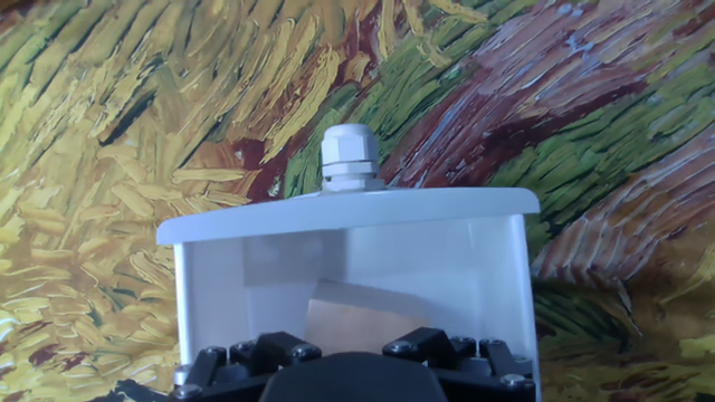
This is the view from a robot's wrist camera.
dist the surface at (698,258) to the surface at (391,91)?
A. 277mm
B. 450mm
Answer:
A
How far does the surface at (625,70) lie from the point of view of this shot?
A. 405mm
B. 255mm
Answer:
A
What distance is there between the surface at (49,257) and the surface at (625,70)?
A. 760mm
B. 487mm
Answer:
B
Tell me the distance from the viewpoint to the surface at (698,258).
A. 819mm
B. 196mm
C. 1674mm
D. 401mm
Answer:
D
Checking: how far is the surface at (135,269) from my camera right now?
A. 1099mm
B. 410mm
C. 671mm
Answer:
B
